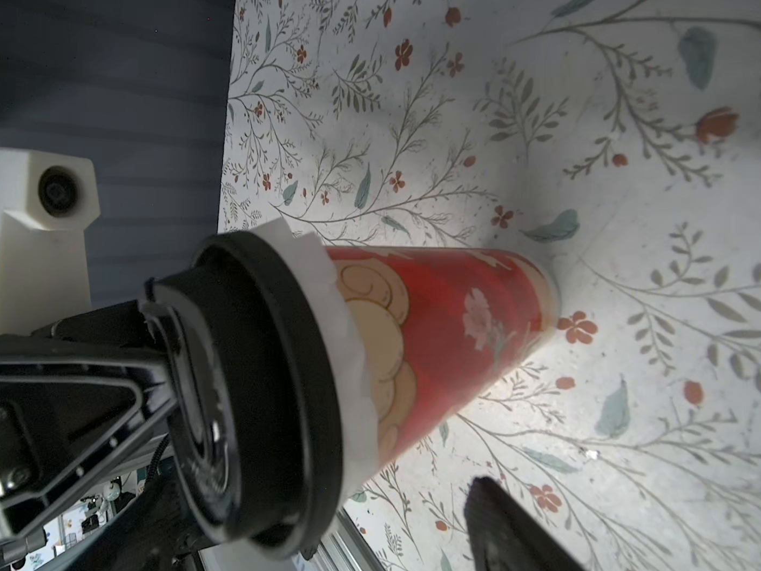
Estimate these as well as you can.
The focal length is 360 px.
Please report the left/right offset of the black lid at (255, 420) from the gripper.
Answer:
left 1.6 cm
Vertically, in the tool's frame, how far is it from the tool tip's line to the black lid at (255, 420)?
A: up 3.0 cm B: down 3.0 cm
Answer:
A
